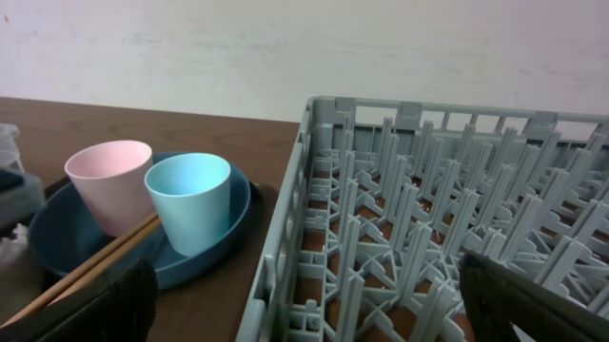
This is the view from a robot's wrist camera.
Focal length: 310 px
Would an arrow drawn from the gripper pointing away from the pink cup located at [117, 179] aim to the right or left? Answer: right
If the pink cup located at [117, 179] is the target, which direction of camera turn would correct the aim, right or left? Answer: left
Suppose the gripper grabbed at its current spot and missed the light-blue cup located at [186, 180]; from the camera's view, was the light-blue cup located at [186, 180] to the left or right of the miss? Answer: left
